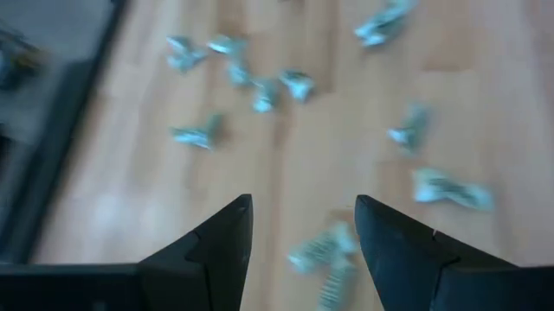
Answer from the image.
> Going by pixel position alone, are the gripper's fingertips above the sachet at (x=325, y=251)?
Yes.
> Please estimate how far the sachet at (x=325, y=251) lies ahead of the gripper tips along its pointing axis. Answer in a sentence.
Depth-wise, along the approach, the sachet at (x=325, y=251) lies in front of the fingers by 10.8 centimetres.
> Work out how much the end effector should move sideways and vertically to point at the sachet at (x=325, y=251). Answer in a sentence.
The end effector points straight at the sachet at (x=325, y=251) after shifting 3.0 centimetres right and 10.7 centimetres down.
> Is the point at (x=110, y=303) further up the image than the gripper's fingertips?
No.
